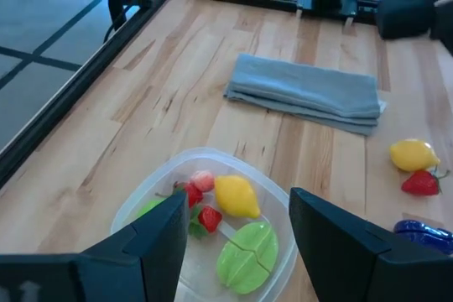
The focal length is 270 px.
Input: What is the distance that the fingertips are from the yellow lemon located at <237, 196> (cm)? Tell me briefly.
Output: About 18.8cm from the yellow lemon located at <237, 196>.
